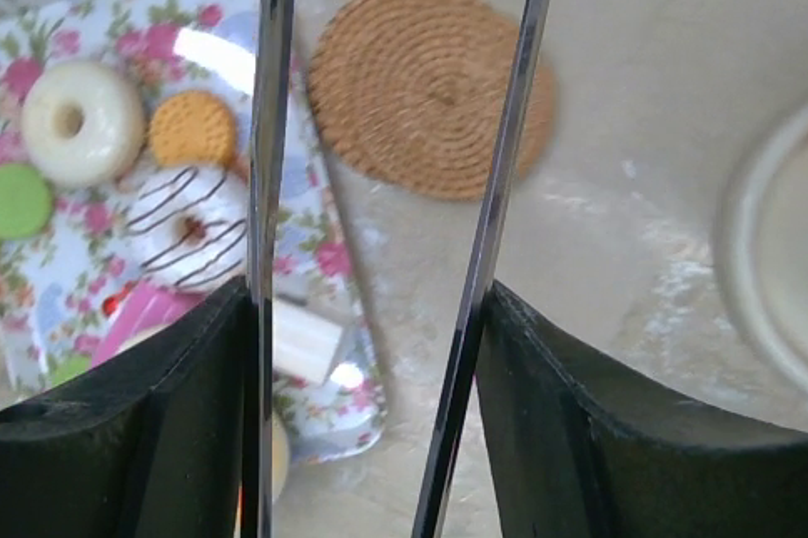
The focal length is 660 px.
- Which object has the smaller distance to the gripper's fingertips, the green macaron or the chocolate-striped donut?
- The chocolate-striped donut.
- Getting the green macaron to the wicker coaster at (413, 59) means moving it which way on screen, right or left?
- Right.
- Compared to the biscuit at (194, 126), which way vertically is the chocolate-striped donut in the image, down or up?
- Down.
- Looking through the camera, how would the biscuit at (194, 126) have to move, left/right, up/down and forward/back, to end up at the wicker coaster at (413, 59)?
- Right by 116 mm; up by 31 mm; back by 21 mm.
